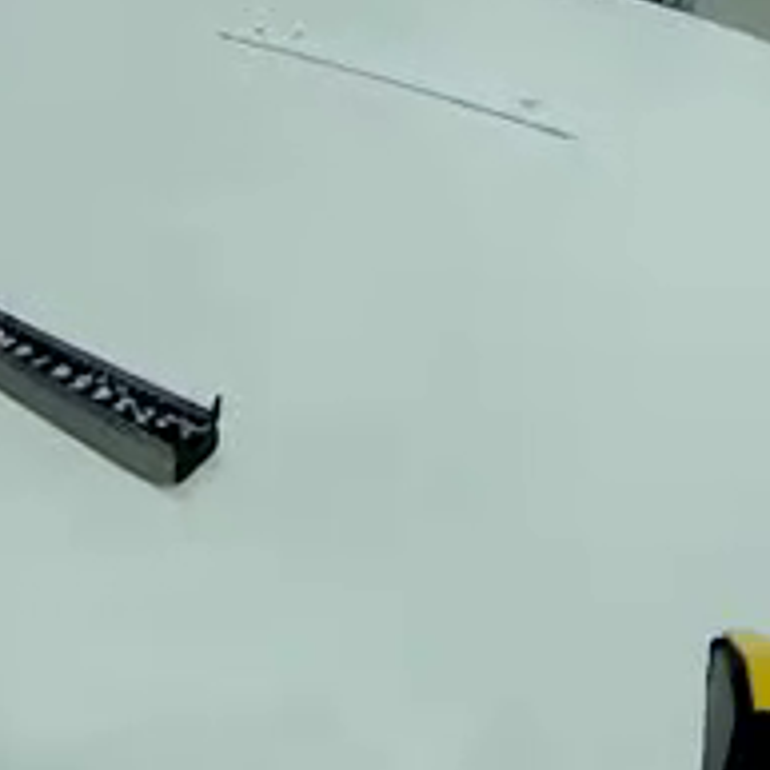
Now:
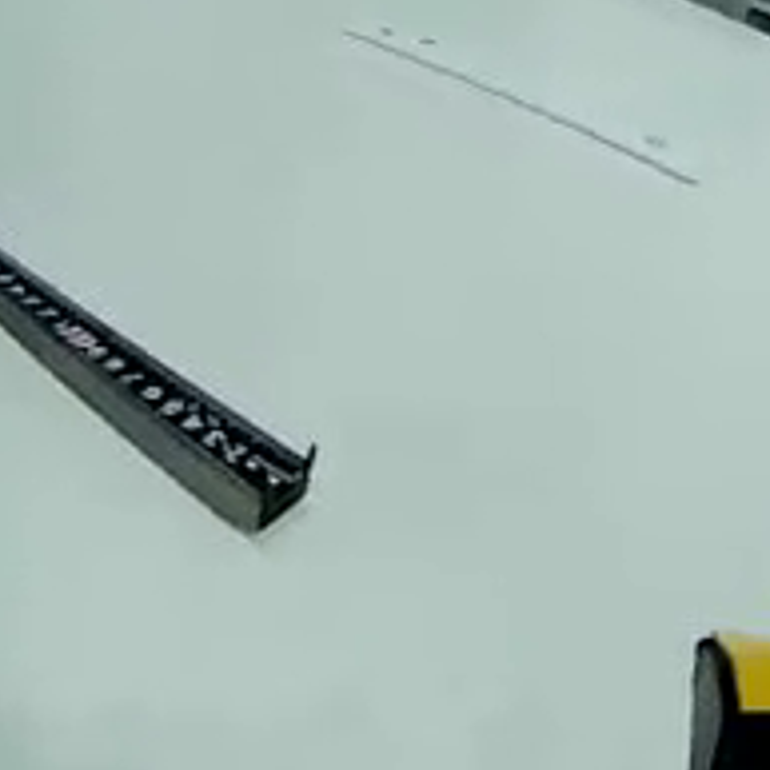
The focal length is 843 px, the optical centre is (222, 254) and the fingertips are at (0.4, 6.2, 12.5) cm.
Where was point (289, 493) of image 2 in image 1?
[201, 445]
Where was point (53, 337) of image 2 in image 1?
out of view
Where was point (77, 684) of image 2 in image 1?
[32, 693]
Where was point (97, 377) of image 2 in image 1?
[9, 365]
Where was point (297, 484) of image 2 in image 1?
[207, 435]
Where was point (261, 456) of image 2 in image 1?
[171, 415]
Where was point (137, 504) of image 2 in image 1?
[60, 477]
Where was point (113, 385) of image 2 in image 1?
[25, 370]
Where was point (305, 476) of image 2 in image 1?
[214, 427]
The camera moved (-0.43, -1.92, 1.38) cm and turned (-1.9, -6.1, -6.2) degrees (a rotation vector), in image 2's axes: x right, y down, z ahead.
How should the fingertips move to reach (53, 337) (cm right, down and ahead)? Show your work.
Match in image 1: out of view, so can't triangulate
Depth by eye: about 31.1 cm
Right of the camera = (x - centre x) * depth / focal length = (53 - 222) * 31.1 / 843 = -6.2 cm
Down from the camera = (y - centre y) * depth / focal length = (337 - 254) * 31.1 / 843 = 3.1 cm
From the fingertips = (right, down, depth) - fingertips = (-6.2, 3.1, 31.1) - (0.4, 6.2, 12.5) = (-6.6, -3.1, 18.6) cm
Between the fingers? no
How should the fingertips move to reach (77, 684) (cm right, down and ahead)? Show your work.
Match in image 1: (32, 693)
Lens distortion: too large to triangulate
Depth by eye: about 20.9 cm
Right of the camera: about -4.0 cm
Down from the camera: about 11.9 cm
From the fingertips = (right, down, depth) - fingertips = (-4.0, 11.9, 20.9) - (0.4, 6.2, 12.5) = (-4.4, 5.7, 8.4) cm
Between the fingers? no
